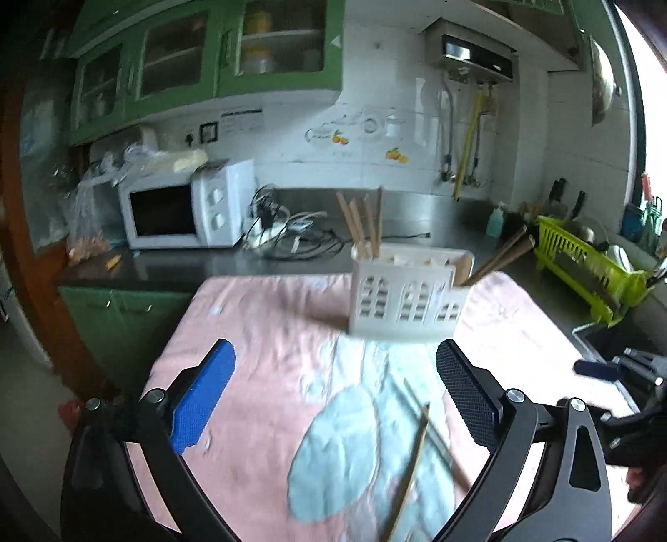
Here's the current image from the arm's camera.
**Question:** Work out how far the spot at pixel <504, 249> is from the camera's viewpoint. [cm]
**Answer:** That's 30.8 centimeters.

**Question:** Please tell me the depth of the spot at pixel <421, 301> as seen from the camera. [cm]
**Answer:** About 36.6 centimeters.

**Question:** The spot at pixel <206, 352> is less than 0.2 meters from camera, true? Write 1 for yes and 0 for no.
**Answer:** 0

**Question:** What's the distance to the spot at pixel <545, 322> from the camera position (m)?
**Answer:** Depth: 0.428 meters.

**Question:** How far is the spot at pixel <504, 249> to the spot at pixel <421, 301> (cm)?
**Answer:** Roughly 14.7 centimeters in a straight line.

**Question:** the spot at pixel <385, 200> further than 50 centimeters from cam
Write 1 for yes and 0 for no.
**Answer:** 1

